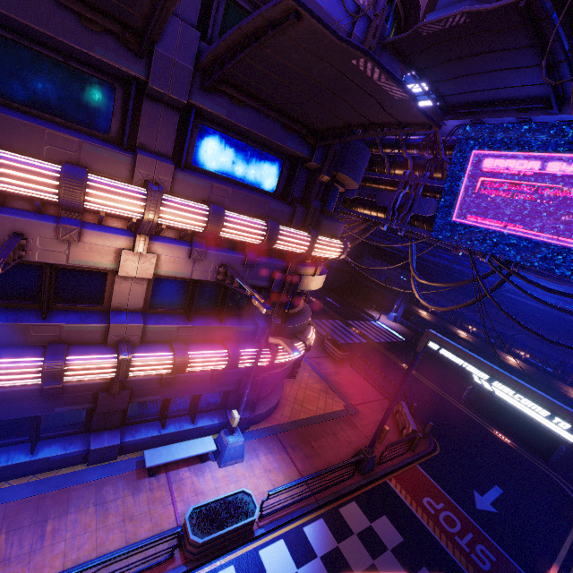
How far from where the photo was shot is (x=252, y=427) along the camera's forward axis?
13.5 metres

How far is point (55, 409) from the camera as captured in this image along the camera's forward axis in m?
8.49

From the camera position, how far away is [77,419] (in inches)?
382

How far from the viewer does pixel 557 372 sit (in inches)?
1012

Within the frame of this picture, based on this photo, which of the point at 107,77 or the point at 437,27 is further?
the point at 437,27

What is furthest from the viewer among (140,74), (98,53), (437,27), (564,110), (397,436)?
(397,436)

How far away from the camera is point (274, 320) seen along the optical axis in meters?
11.3

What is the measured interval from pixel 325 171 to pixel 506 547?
16902 millimetres

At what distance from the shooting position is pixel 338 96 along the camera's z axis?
636cm

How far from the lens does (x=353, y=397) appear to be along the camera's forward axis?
60.7 ft

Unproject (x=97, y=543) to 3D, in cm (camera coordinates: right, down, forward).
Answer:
(-522, 707, 790)

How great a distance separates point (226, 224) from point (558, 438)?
36.8ft

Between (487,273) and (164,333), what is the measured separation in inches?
488

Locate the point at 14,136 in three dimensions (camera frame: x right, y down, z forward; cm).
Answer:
(-557, -307, 587)

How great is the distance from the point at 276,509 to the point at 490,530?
9.92 m

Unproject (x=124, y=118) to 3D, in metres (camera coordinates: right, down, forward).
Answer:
(-3.96, -4.12, 7.02)

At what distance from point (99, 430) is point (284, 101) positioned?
12.0 metres

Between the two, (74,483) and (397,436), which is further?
(397,436)

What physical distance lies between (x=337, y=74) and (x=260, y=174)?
4.63 meters

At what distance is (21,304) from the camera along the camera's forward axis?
24.6 ft

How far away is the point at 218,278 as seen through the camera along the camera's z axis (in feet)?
31.0

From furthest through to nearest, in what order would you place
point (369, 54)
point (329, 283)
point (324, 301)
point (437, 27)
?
point (329, 283) > point (324, 301) > point (437, 27) > point (369, 54)
